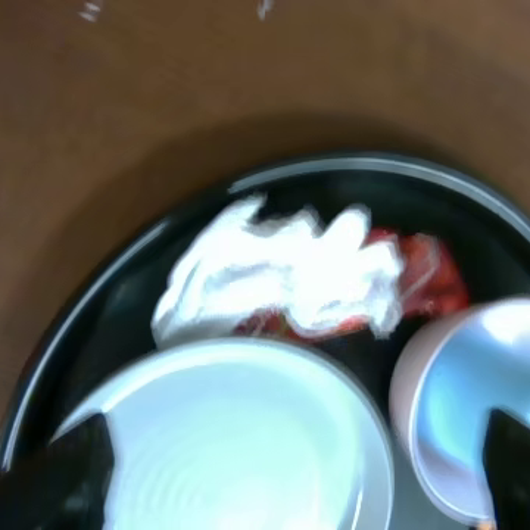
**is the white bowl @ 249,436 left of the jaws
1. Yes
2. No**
1

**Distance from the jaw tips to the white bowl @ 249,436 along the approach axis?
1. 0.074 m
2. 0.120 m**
2

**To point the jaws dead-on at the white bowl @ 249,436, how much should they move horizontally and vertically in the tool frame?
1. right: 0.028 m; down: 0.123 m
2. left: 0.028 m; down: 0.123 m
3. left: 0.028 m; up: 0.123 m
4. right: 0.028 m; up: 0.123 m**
2

